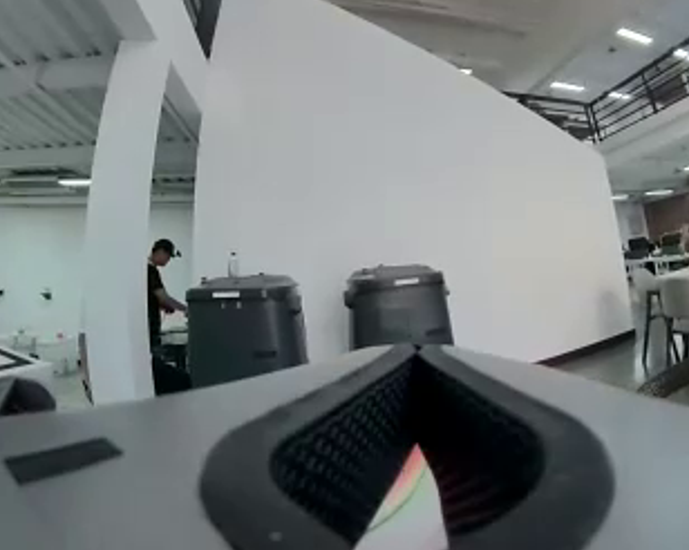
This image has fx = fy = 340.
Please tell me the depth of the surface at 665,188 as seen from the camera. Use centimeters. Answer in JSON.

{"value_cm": 479}

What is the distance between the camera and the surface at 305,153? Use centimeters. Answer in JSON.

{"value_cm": 238}

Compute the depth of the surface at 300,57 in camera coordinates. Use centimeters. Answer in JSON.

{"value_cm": 237}

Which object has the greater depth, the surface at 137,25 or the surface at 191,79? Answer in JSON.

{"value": "surface at 191,79"}

